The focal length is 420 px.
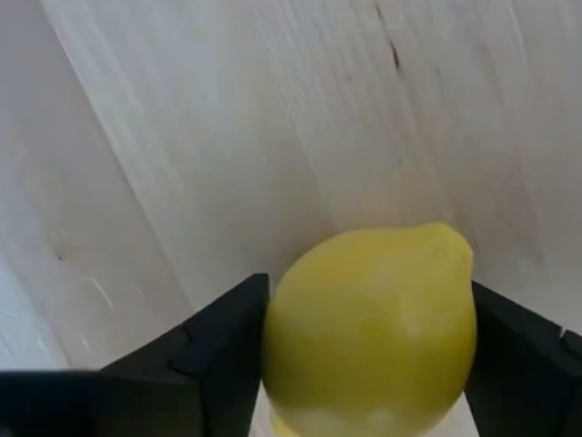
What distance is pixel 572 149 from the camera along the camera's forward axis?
0.275 ft

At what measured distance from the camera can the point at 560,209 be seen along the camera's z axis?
8.7 cm

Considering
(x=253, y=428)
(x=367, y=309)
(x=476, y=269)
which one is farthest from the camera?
(x=253, y=428)

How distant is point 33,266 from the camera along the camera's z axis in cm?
11.8

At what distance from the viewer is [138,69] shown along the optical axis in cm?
9.7

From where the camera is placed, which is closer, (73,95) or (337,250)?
(337,250)

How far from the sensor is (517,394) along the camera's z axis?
69 mm

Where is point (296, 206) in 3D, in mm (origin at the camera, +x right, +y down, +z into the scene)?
(1, -3, 99)

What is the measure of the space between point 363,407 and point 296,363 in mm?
14

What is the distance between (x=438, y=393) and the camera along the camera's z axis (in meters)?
0.07

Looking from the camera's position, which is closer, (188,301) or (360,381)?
(360,381)

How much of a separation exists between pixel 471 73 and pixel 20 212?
0.12m

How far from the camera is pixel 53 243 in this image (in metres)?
0.11

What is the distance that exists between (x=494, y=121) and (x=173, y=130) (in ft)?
0.23

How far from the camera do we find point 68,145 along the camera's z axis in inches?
4.16

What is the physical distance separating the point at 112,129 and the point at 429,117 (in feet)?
0.24

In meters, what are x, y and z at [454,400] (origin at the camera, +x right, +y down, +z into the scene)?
(0.031, 0.034, 0.077)

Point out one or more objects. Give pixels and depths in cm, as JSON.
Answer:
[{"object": "tabletop", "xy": [227, 125], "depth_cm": 9.7}, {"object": "lemon", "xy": [371, 332], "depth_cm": 6.8}]
